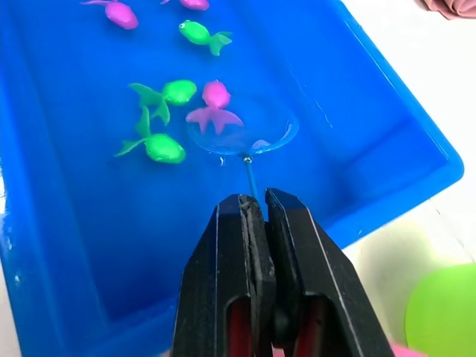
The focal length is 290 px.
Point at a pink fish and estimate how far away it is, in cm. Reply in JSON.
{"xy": [216, 96], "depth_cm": 19.2}
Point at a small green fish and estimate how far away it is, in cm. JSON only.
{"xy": [162, 149], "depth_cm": 16.4}
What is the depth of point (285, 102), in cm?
22.1
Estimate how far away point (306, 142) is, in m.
0.21
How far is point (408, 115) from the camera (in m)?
0.17
